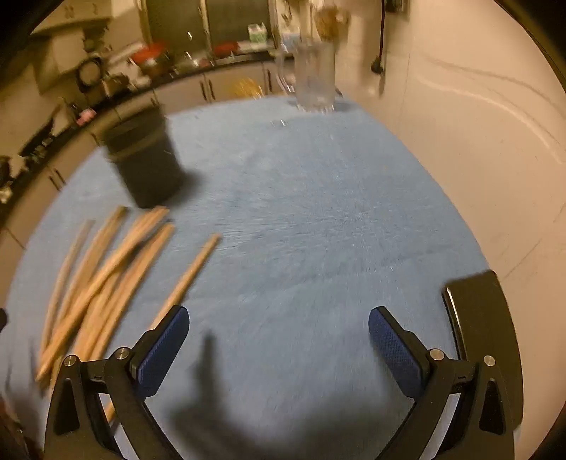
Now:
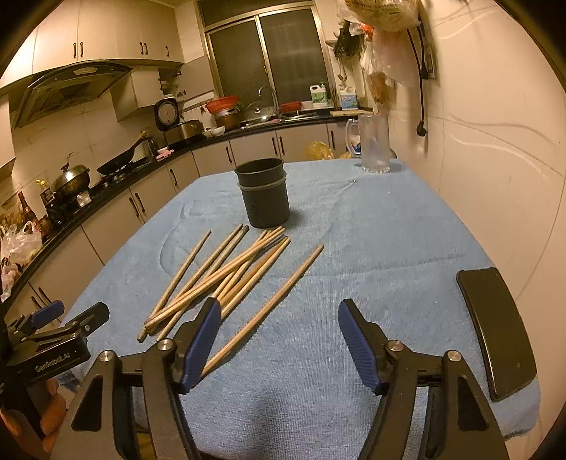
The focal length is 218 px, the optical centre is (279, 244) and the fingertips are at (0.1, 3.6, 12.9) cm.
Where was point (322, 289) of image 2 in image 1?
[210, 329]
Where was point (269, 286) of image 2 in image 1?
[139, 322]
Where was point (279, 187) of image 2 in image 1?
[155, 147]
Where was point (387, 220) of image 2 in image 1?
[330, 180]
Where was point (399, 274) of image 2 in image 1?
[348, 291]
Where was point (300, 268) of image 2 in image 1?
[179, 284]
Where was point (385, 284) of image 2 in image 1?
[322, 317]
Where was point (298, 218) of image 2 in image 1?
[193, 186]
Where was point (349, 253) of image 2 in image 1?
[262, 249]
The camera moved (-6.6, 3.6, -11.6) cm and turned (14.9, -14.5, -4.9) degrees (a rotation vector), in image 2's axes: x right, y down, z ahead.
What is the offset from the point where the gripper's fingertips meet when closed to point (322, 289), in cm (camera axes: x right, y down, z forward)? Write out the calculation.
Match in image 1: (210, 329)
Lens distortion: small
With the camera's turn undone = (210, 329) rotated by (-14.9, 14.5, 4.9) degrees = (252, 392)
Disparity in y = 392 − 289 = 103 px
Pixels from centre = 392 − 244 = 148 px
Depth = (focal length × move down − pixels from centre × move ahead) / disparity = (218 × 3.6 − 148 × (-11.6)) / 103 = (784.8 − (-1716.8)) / 103 = 2501.6 / 103 = 24.3 cm
Right of the camera ≈ 5.0 cm
Down from the camera ≈ 5.2 cm
Offset = (right, down, depth) − fingertips = (5.0, 5.2, 24.3) − (0.1, 3.6, 12.9) = (4.9, 1.6, 11.4) cm
Would the fingertips close on that exact spot? no
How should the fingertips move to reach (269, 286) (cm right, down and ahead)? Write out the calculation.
Match in image 1: (139, 322)
Lens distortion: too large to triangulate
Depth ≈ 25.3 cm
Right of the camera = (x − centre x) × depth / focal length = (269 − 279) × 25.3 / 218 = -1.2 cm
Down from the camera = (y − centre y) × depth / focal length = (286 − 244) × 25.3 / 218 = 4.9 cm
Offset = (right, down, depth) − fingertips = (-1.2, 4.9, 25.3) − (0.1, 3.6, 12.9) = (-1.3, 1.3, 12.4) cm
Would the fingertips close on that exact spot? no
